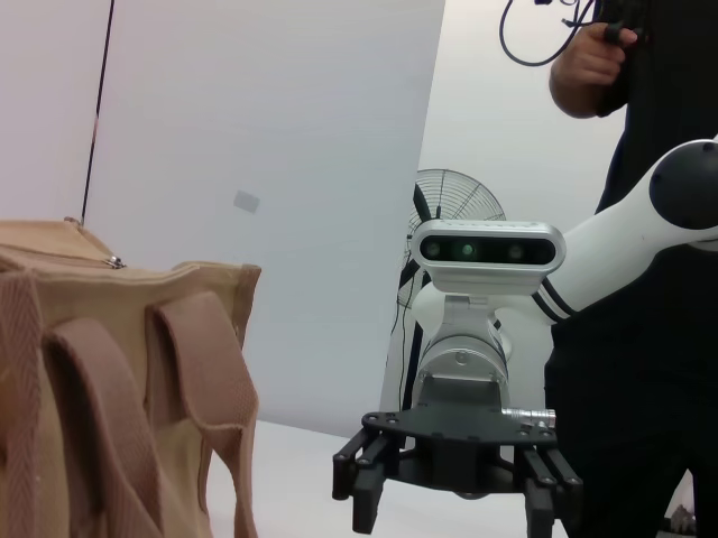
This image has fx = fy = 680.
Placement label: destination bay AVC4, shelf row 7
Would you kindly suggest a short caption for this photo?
Robot arm facing a tan bag
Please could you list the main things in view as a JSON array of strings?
["tan bag", "white robot arm", "black gripper", "camera", "fan", "person in dark clothing", "pale wall panel"]
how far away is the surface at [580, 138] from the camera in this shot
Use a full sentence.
Relative to the camera, the surface at [580, 138] sits at a depth of 2.175 metres.
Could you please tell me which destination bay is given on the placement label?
The destination bay is AVC4.
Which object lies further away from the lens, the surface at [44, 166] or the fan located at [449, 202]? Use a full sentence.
Of the surface at [44, 166] and the fan located at [449, 202], the more remote from the camera is the fan located at [449, 202].
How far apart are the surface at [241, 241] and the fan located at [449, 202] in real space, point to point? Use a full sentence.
The vector from the surface at [241, 241] to the fan located at [449, 202] has a length of 1.447 metres.
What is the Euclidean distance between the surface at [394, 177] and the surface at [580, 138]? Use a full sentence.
A straight line from the surface at [394, 177] to the surface at [580, 138] would be 1.533 metres long.
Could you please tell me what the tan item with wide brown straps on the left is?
A fabric bag
